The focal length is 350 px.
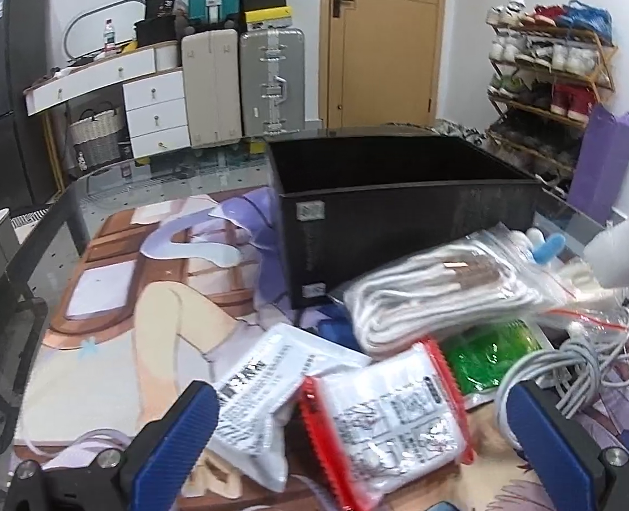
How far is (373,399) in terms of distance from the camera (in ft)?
0.397

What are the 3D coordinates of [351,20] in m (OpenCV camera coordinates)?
(0.191, -1.644, 2.012)

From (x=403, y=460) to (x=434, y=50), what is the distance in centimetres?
283.2

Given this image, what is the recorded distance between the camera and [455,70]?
7.258 ft

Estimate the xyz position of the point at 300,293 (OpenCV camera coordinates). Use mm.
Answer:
(-8, 22, 204)

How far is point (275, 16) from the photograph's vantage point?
1.602 metres

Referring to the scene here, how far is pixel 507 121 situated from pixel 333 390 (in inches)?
77.81

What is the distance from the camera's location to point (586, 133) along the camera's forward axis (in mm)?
1035

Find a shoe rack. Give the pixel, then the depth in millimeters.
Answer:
[548, 71], 1148 millimeters

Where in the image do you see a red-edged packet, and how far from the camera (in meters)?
[395, 416], 0.116 meters

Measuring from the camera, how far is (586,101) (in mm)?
1031

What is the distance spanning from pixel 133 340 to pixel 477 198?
229 millimetres

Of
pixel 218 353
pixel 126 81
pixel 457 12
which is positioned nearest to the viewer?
pixel 218 353

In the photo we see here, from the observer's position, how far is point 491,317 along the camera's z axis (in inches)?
5.83

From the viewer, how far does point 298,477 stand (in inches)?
4.80

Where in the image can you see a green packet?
[491,359]

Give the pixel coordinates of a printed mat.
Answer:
[101,303]

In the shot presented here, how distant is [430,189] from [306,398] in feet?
0.420

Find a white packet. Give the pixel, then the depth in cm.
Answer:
[265,393], 15.0 cm

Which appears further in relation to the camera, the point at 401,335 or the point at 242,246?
the point at 242,246

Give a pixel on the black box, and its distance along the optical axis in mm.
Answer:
[401,207], 187 mm

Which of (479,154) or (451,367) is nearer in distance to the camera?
(451,367)

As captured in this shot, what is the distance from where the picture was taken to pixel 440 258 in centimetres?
18.1
